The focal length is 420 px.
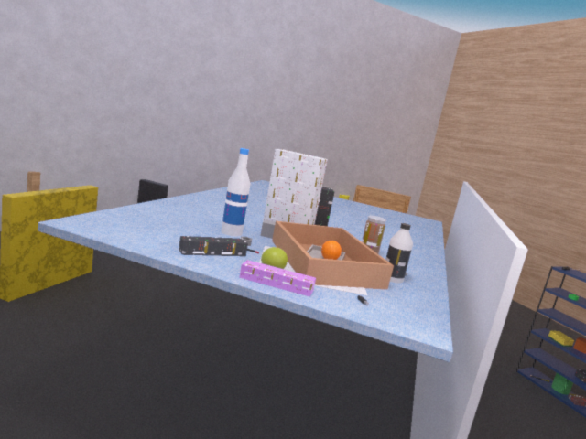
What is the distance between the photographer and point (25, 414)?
1593 mm

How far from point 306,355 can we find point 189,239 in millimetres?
1385

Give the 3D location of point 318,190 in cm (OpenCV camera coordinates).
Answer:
(9.2, -10.5, 154.3)

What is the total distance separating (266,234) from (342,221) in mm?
606

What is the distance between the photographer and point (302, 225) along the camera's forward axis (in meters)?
1.512

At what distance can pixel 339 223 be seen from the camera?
6.523ft

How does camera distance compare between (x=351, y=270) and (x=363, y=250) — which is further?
(x=363, y=250)

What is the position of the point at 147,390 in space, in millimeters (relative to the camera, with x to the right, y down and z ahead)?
(-632, 744, 1849)

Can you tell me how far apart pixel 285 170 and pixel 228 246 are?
0.427 meters

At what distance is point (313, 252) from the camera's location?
144.0 cm

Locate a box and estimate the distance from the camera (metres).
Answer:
(212,246), 1.241 metres

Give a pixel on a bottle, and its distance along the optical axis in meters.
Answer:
(399,252), 1.292 meters

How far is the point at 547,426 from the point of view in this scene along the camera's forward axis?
83.52 inches

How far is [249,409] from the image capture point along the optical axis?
184.8 centimetres

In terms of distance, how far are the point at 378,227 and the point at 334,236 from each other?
0.165 m

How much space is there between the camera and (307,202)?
153.8 centimetres

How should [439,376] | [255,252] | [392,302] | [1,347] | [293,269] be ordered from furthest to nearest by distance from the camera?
[1,347] → [439,376] → [255,252] → [293,269] → [392,302]

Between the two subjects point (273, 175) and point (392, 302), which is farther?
point (273, 175)

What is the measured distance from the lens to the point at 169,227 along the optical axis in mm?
1446
